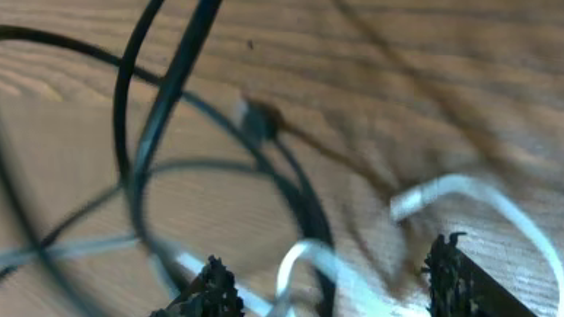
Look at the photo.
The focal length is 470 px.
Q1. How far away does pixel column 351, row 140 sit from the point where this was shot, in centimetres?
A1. 23.3cm

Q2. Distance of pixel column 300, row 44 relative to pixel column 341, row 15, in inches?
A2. 1.1in

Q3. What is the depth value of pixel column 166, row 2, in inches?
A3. 11.9in

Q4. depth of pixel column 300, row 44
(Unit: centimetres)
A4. 24.5cm

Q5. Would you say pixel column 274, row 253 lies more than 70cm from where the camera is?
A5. No

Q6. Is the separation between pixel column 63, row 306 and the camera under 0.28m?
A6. No

